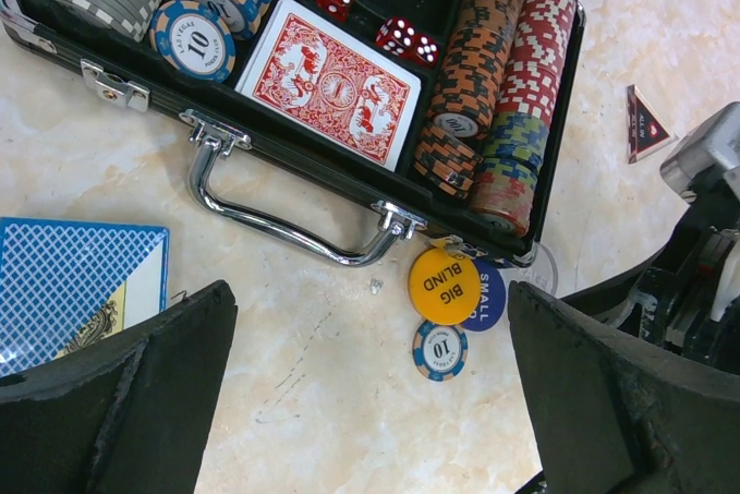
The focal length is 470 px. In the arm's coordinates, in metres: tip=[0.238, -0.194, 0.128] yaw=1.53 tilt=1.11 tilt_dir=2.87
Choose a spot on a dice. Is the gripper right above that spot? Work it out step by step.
Dice: pixel (396, 33)
Spot straight below the gripper: (281, 305)
Offset right in the picture ≈ 0.053 m
Offset up in the picture ≈ 0.156 m
Picture right, in the arm's axes = (cos(yaw), sin(yaw)) = (cos(1.53), sin(1.53)) = (0.041, 0.999)
Picture up, in the arm's axes = (-sin(yaw), cos(yaw)) = (-0.999, 0.041)
Move = offset right · picture right + offset up · picture up = 0.053 · (0.041, 0.999) + 0.156 · (-0.999, 0.041) = (-0.154, 0.059) m
Target = tip + move = (0.238, -0.194) + (-0.154, 0.059) = (0.084, -0.135) m
Distance to move = √((-0.154)² + 0.059²) = 0.165 m
Lined up (within 0.02 m)? 0.165 ≥ 0.02, so no
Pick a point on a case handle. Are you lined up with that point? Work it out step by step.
Case handle: pixel (217, 139)
Spot straight below the gripper: (281, 305)
Offset right in the picture ≈ -0.042 m
Offset up in the picture ≈ 0.074 m
Picture right, in the arm's axes = (cos(yaw), sin(yaw)) = (cos(1.53), sin(1.53)) = (0.041, 0.999)
Picture up, in the arm's axes = (-sin(yaw), cos(yaw)) = (-0.999, 0.041)
Move = offset right · picture right + offset up · picture up = -0.042 · (0.041, 0.999) + 0.074 · (-0.999, 0.041) = (-0.076, -0.039) m
Target = tip + move = (0.238, -0.194) + (-0.076, -0.039) = (0.162, -0.233) m
Distance to move = √((-0.076)² + (-0.039)²) = 0.085 m
Lined up (within 0.02 m)? 0.085 ≥ 0.02, so no
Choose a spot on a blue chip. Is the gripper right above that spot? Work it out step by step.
Blue chip: pixel (489, 311)
Spot straight below the gripper: (281, 305)
Offset right in the picture ≈ 0.139 m
Offset up in the picture ≈ -0.001 m
Picture right, in the arm's axes = (cos(yaw), sin(yaw)) = (cos(1.53), sin(1.53)) = (0.041, 0.999)
Picture up, in the arm's axes = (-sin(yaw), cos(yaw)) = (-0.999, 0.041)
Move = offset right · picture right + offset up · picture up = 0.139 · (0.041, 0.999) + (-0.001) · (-0.999, 0.041) = (0.007, 0.139) m
Target = tip + move = (0.238, -0.194) + (0.007, 0.139) = (0.245, -0.055) m
Distance to move = √(0.007² + 0.139²) = 0.139 m
Lined up (within 0.02 m)? 0.139 ≥ 0.02, so no
